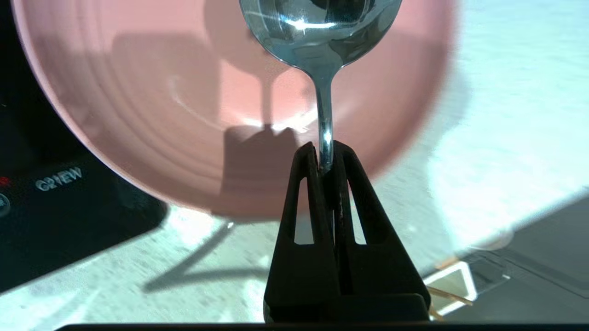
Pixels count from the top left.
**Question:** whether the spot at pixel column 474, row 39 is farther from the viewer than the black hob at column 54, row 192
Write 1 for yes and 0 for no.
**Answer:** 1

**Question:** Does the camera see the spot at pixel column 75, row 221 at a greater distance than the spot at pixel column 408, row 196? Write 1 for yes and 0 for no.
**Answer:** 0

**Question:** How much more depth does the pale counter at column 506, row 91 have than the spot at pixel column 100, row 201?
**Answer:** By about 28 millimeters.

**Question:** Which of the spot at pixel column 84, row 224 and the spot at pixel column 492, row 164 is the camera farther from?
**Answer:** The spot at pixel column 492, row 164 is farther.

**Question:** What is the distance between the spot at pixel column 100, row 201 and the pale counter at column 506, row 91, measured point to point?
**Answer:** ~247 millimeters

